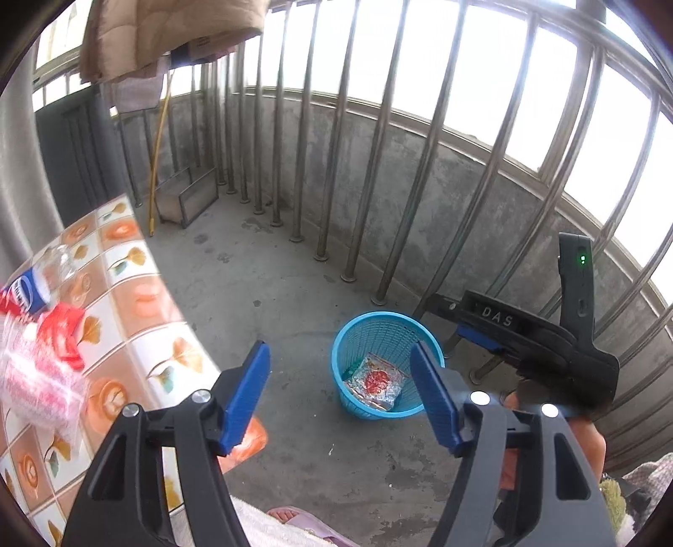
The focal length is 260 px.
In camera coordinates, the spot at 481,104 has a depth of 429 millimeters.
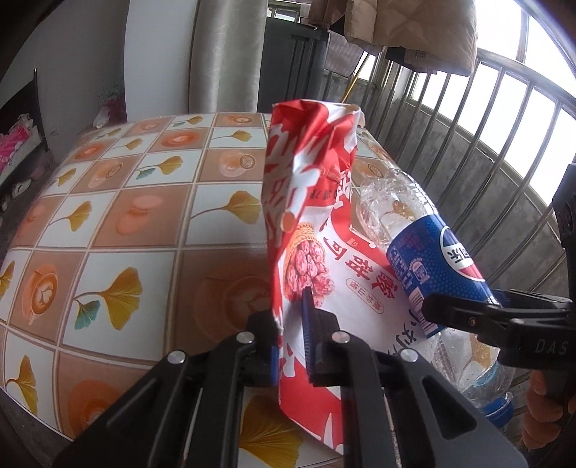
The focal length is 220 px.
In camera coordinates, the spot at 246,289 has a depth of 154 millimeters.
